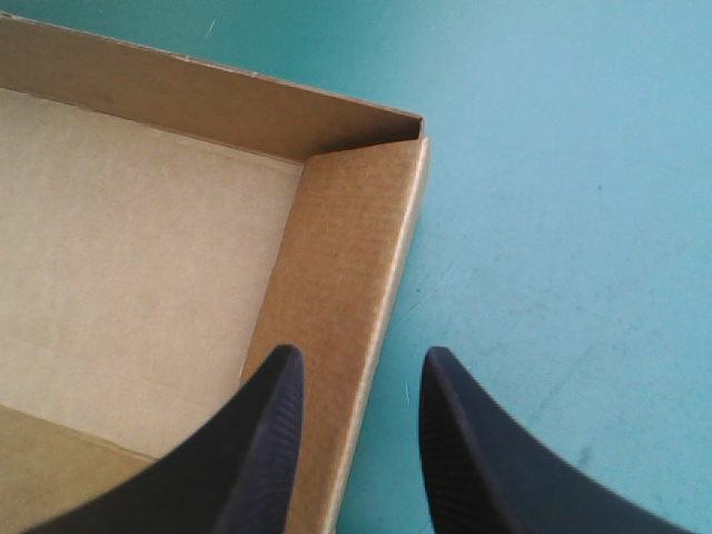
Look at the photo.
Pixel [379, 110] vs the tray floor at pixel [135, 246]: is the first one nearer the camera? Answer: Yes
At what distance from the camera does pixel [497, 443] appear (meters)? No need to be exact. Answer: 0.08 meters
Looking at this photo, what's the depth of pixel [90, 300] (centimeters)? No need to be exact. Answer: 31 centimeters
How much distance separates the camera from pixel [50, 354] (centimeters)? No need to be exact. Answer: 30 centimeters
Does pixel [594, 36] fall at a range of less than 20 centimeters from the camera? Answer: No
